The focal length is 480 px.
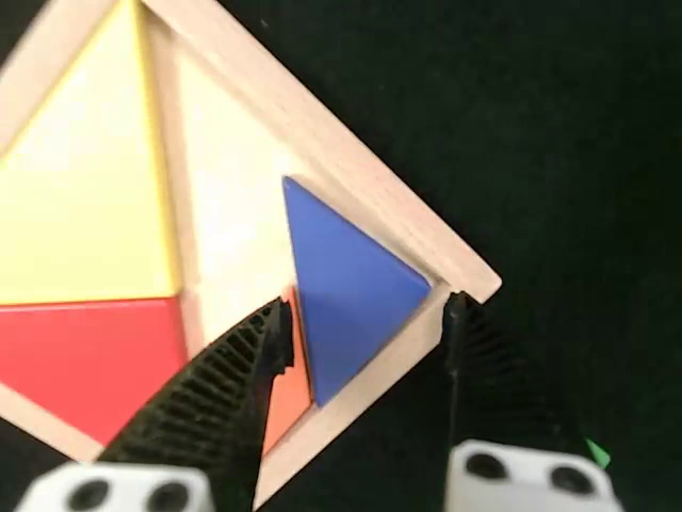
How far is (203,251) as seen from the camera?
0.13 m

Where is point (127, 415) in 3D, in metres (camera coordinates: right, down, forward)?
(-0.058, 0.046, 0.135)

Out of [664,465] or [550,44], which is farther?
[664,465]

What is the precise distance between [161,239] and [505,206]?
9.0 cm

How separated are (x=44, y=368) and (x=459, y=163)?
0.397ft

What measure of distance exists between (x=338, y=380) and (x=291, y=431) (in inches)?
0.91

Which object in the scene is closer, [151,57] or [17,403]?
[151,57]

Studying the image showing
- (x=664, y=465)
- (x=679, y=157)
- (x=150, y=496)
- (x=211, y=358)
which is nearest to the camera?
(x=150, y=496)

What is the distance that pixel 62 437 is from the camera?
137 mm

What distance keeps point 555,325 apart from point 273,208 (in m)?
0.09

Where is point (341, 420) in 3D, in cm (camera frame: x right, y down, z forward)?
(0.2, 5.1, 14.3)

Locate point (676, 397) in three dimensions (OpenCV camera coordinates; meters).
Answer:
(0.109, 0.048, 0.155)

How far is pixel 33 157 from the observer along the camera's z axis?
11.2 cm

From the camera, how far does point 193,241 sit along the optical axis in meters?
0.13

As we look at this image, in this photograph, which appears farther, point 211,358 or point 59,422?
point 59,422

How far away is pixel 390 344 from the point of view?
0.14 metres

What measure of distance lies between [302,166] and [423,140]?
0.103 feet

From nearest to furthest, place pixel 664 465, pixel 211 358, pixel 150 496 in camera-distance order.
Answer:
pixel 150 496 < pixel 211 358 < pixel 664 465

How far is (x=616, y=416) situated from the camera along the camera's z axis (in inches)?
6.12

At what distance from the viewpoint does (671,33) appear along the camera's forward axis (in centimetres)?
11.9

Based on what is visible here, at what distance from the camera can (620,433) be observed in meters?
0.16

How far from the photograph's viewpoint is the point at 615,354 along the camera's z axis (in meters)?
0.15

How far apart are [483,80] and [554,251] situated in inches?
2.02
